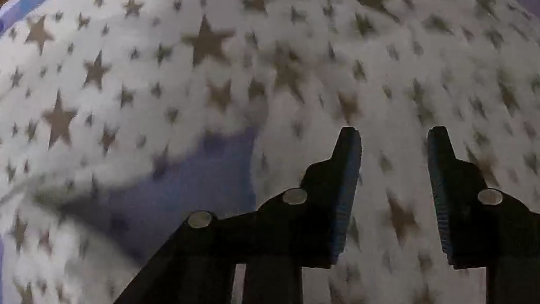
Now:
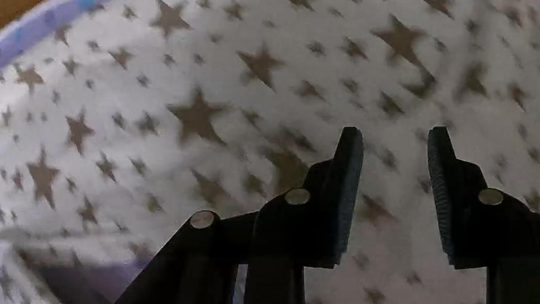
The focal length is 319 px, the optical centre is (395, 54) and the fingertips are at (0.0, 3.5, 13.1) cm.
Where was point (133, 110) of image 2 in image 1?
[148, 45]
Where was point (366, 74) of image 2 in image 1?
[343, 4]
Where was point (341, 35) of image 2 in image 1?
out of view
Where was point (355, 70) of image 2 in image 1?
[332, 3]
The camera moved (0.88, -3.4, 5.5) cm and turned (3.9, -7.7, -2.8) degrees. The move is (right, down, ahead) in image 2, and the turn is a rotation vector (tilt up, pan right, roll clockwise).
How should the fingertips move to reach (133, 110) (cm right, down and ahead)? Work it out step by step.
In image 1: (148, 45)
Lens distortion: too large to triangulate
Estimated depth ≈ 14.1 cm
Right of the camera ≈ -15.6 cm
Down from the camera ≈ 3.3 cm
Offset = (right, down, depth) - fingertips = (-15.6, 3.3, 14.1) - (0.0, 3.5, 13.1) = (-15.6, -0.2, 1.0) cm
Is that point where the fingertips would close? no
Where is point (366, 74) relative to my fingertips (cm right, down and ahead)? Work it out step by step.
In image 1: (343, 4)
Lens distortion: small
Without the rotation = (343, 4) rotated by (-3.9, 7.7, 2.8) degrees = (388, 25)
Parallax in y = 25 - 74 = -49 px
Pixels from centre = 25 - 54 = -29 px
Depth = (focal length × move down - pixels from centre × move ahead) / parallax = (319 × (-3.4) - (-29) × 5.5) / (-49) = (-1084.6 - (-159.5)) / (-49) = -925.1 / (-49) = 18.9 cm
Right of the camera = (x - centre x) × depth / focal length = (366 - 395) × 18.9 / 319 = -1.7 cm
Down from the camera = (y - centre y) × depth / focal length = (74 - 54) × 18.9 / 319 = 1.2 cm
Offset = (right, down, depth) - fingertips = (-1.7, 1.2, 18.9) - (0.0, 3.5, 13.1) = (-1.7, -2.3, 5.8) cm
Is that point where the fingertips would close? no
